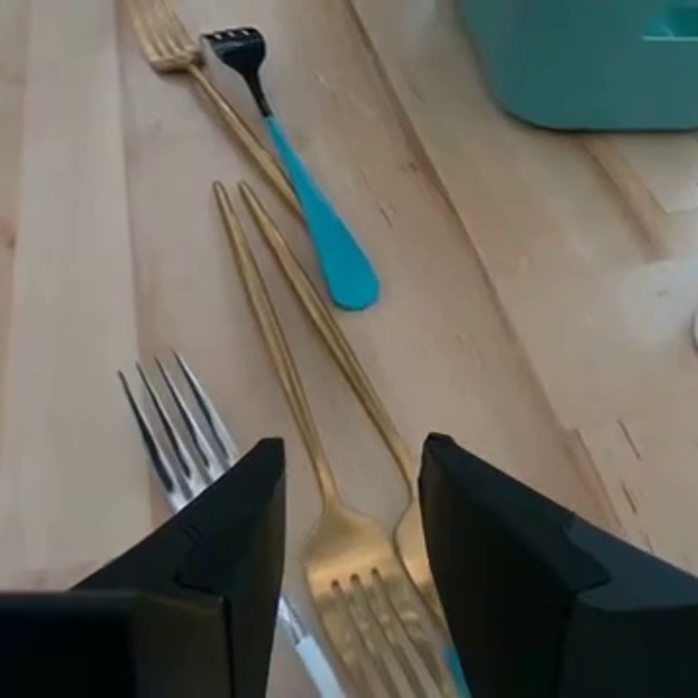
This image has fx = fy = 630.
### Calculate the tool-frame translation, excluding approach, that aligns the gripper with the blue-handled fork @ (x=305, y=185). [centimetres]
left 0.9 cm, then up 2.8 cm

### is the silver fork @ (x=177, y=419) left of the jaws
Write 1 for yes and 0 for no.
1

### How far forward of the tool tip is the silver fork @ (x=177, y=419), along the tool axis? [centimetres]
about 9.4 cm

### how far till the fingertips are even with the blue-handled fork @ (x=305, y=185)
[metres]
about 0.183 m

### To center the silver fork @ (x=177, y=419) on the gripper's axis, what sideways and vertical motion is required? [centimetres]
left 5.2 cm, then down 3.9 cm

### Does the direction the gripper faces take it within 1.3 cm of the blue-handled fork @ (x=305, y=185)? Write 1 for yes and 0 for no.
0

